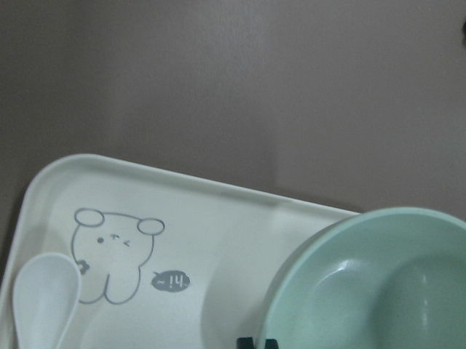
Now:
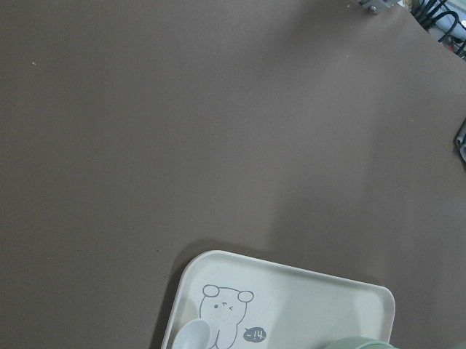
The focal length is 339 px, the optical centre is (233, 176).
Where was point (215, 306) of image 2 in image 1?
[100, 240]
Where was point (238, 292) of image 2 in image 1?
[138, 221]
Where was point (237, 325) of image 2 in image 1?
[140, 267]
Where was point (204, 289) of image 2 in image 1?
[78, 214]
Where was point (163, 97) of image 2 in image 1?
out of view
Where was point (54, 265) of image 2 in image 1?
out of view
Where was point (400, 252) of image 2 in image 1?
[392, 171]
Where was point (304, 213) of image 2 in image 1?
[241, 110]
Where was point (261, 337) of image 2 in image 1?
[182, 285]
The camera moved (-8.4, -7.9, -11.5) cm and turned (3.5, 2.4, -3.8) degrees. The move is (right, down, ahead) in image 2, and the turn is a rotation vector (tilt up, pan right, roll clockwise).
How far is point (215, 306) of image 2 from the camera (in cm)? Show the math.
In image 1: (100, 240)
Lens distortion: small
Without the rotation = (100, 240) rotated by (-3.5, -2.4, 3.8) degrees = (77, 253)
Shift in x = 77 − 215 = -138 px
Pixels from centre = 77 − 233 = -156 px
Depth = (focal length × move right − pixels from centre × move ahead) / shift = (339 × (-8.4) − (-156) × (-11.5)) / (-138) = (-2847.6 − 1794) / (-138) = -4641.6 / (-138) = 33.6 cm
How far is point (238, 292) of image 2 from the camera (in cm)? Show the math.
In image 1: (138, 221)
Lens distortion: small
Without the rotation = (138, 221) rotated by (-3.5, -2.4, 3.8) degrees = (118, 236)
Shift in x = 118 − 238 = -120 px
Pixels from centre = 118 − 233 = -115 px
Depth = (focal length × move right − pixels from centre × move ahead) / shift = (339 × (-8.4) − (-115) × (-11.5)) / (-120) = (-2847.6 − 1322.5) / (-120) = -4170.1 / (-120) = 34.8 cm
